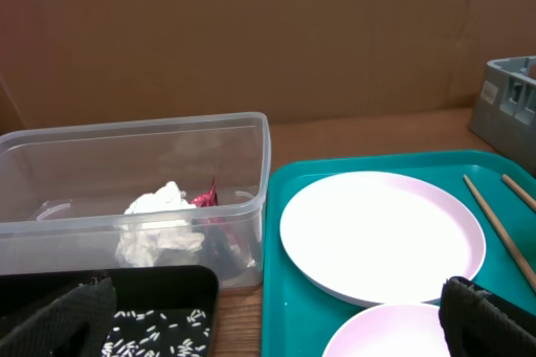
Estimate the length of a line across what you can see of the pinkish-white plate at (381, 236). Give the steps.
Physical span ≈ 18.2 cm
Opposite edges: (283, 244), (481, 231)
Span in the image = √((481 - 283)² + (244 - 231)²) = 198 px
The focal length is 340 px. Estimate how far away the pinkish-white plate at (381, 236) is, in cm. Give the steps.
Depth = focal length · physical span / span in the image = 340 · 18.2 / 198 = 31.3 cm
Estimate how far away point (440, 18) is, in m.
0.54
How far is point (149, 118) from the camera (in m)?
0.64
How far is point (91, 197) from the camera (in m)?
0.44
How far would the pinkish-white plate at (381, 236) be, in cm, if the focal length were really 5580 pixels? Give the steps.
Depth = focal length · physical span / span in the image = 5580 · 18.2 / 198 = 512.9 cm
